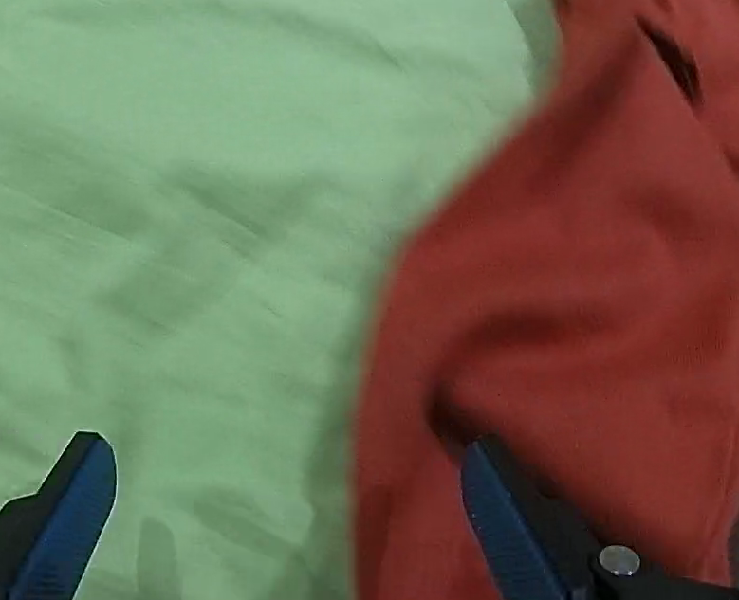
- For this image, determine the depth of point (637, 419). Tell me briefly.
- Roughly 16 centimeters.
- Let me know the depth of point (170, 274). Tell me briefly.
- Depth: 15 centimeters.
- How far does point (546, 1) lie from the point of view of this shot? Answer in a sentence.
- I'd say 24 centimeters.
